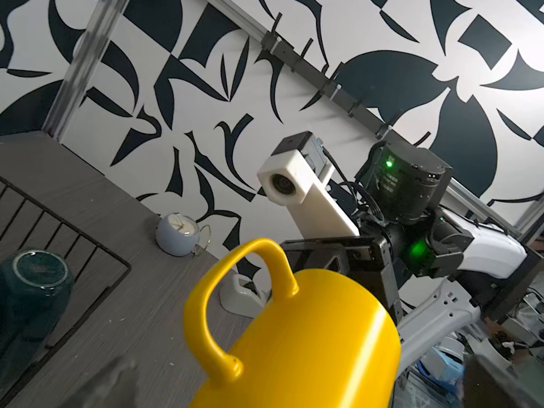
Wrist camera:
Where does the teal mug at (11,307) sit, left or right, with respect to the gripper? left
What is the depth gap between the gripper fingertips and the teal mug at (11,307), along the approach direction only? about 0.166 m
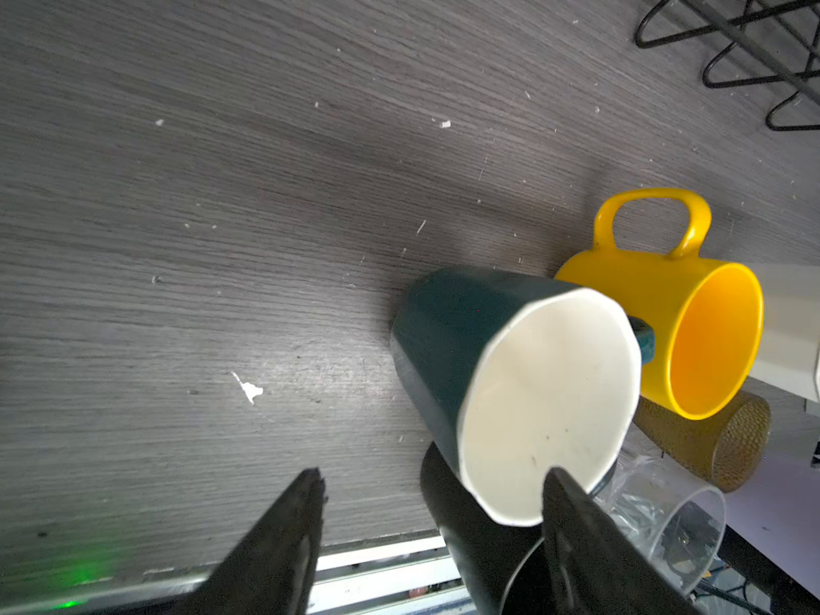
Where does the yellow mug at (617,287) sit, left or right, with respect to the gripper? right
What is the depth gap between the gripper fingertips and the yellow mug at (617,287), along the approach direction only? about 0.117 m
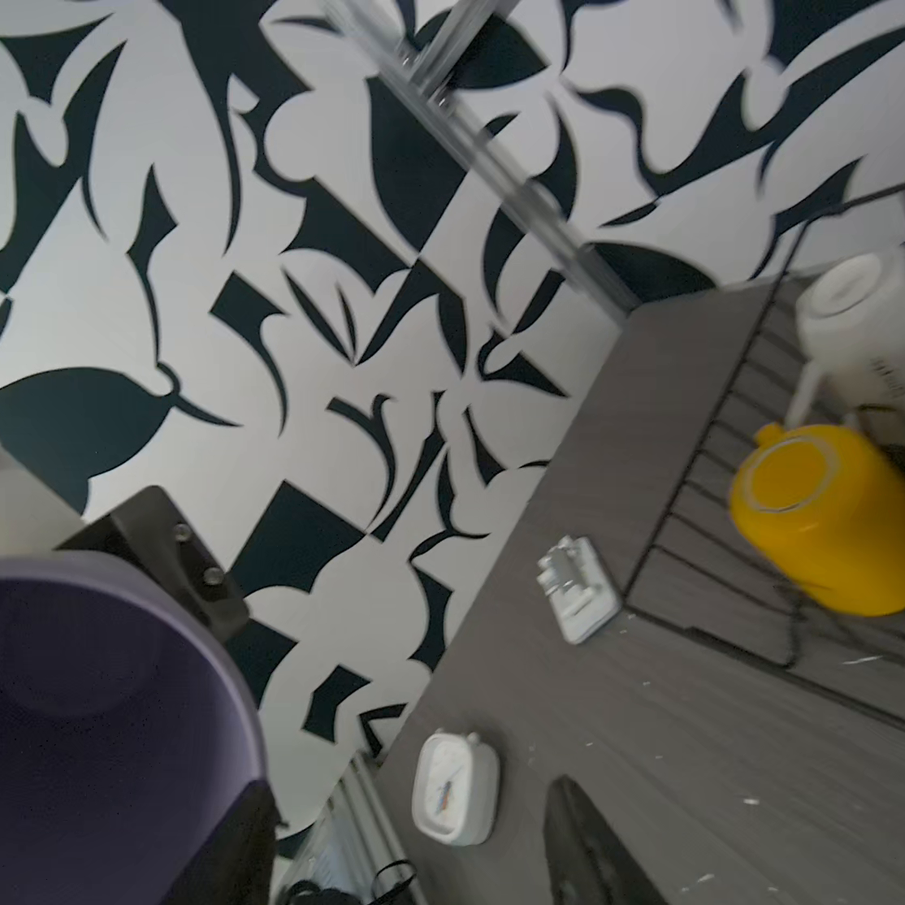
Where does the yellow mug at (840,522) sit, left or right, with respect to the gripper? right
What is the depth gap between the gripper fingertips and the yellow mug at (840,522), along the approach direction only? about 0.199 m
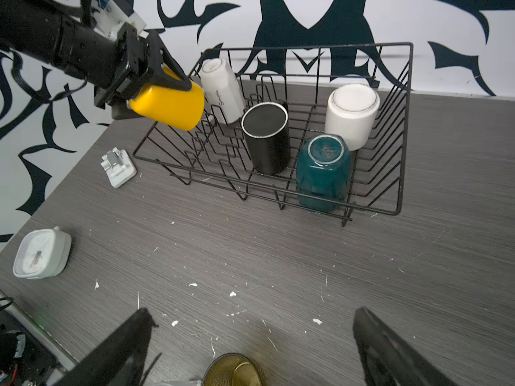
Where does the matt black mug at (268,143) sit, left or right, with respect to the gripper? right
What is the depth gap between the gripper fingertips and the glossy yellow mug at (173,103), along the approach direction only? about 0.300 m
